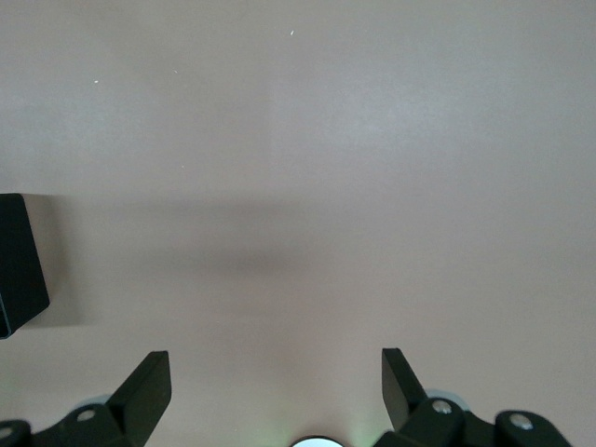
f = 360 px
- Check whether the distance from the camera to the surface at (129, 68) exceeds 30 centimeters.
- yes
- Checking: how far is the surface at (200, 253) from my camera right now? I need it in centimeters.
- around 65 centimeters
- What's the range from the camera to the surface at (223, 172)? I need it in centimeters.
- around 62 centimeters
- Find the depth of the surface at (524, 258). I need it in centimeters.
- around 62 centimeters
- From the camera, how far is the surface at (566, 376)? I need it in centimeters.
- around 65 centimeters
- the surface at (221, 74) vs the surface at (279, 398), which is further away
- the surface at (279, 398)
